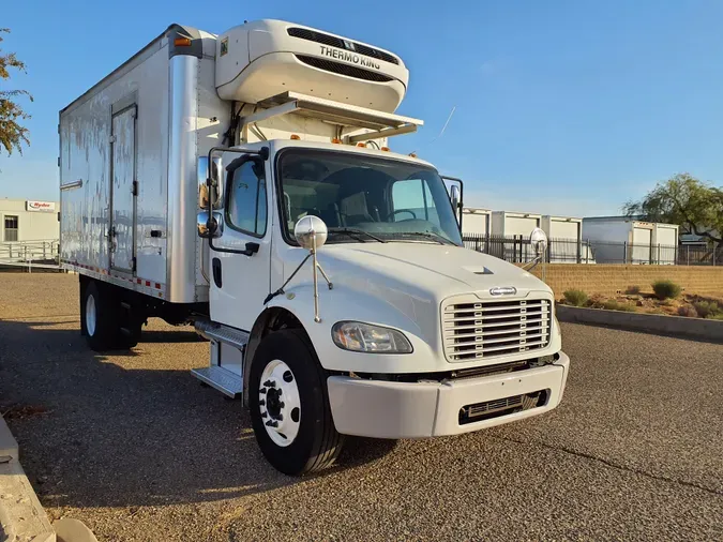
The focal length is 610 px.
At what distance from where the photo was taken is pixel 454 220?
5582 millimetres

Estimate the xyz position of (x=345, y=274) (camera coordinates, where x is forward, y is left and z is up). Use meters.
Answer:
(4.16, 0.11, -0.03)

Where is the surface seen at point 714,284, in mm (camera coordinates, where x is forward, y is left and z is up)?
(29438, -17113, -648)

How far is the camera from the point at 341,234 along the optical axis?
476 cm

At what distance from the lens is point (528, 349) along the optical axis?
4.30 metres

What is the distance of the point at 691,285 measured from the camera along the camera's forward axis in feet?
92.4

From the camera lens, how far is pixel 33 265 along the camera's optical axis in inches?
1115

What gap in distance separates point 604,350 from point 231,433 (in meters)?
6.66

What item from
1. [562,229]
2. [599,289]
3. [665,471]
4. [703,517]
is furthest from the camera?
[562,229]

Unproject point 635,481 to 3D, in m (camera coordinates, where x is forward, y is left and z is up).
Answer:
(4.26, -1.92, -1.48)

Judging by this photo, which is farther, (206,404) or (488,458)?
(206,404)

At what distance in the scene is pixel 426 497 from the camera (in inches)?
156

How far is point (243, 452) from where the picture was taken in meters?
4.80

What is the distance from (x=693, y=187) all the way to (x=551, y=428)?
5818cm

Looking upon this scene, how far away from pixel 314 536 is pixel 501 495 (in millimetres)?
1314

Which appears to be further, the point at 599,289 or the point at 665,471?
the point at 599,289

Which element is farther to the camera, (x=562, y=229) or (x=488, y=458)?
(x=562, y=229)

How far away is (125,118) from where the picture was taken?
286 inches

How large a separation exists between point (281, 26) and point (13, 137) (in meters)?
9.97

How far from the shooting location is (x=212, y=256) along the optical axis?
575 cm

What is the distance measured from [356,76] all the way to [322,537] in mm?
4259

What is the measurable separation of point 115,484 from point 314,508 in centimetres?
145

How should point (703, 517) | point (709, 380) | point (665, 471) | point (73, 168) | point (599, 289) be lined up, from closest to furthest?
point (703, 517), point (665, 471), point (709, 380), point (73, 168), point (599, 289)
